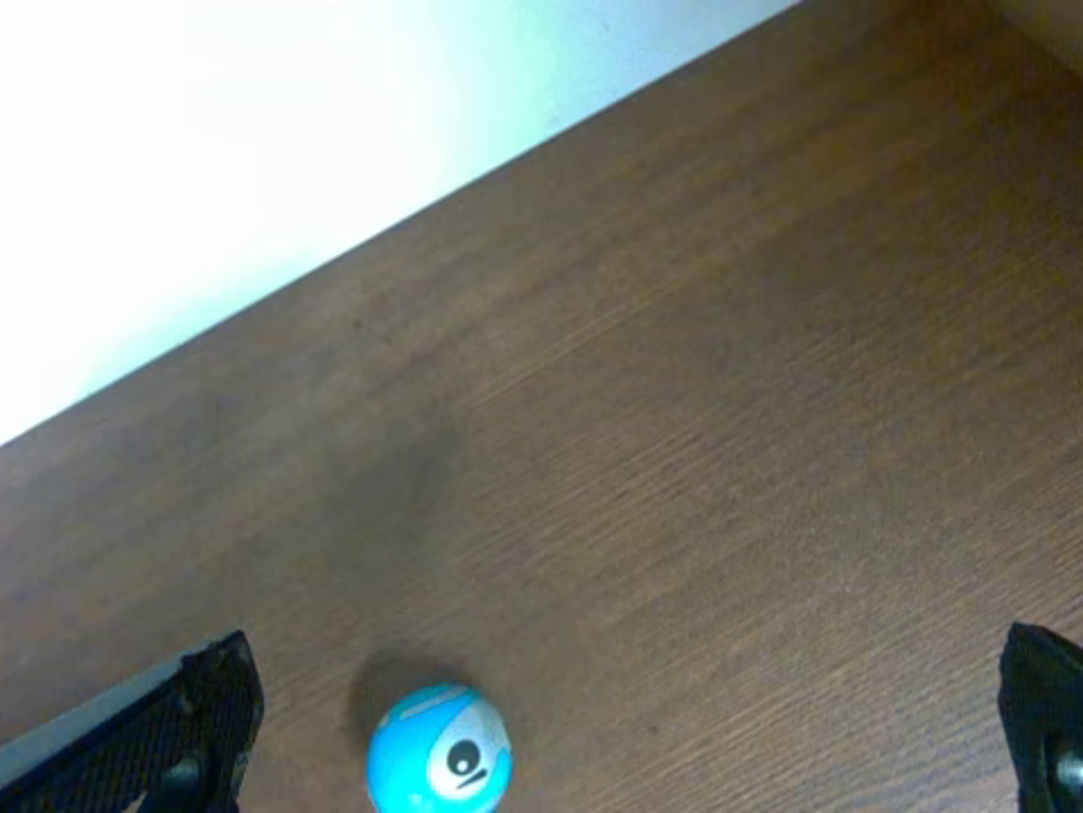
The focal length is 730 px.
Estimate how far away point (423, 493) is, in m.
0.39
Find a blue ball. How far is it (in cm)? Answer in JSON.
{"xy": [443, 764], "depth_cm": 28.0}
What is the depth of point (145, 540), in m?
0.41
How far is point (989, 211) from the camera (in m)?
0.40
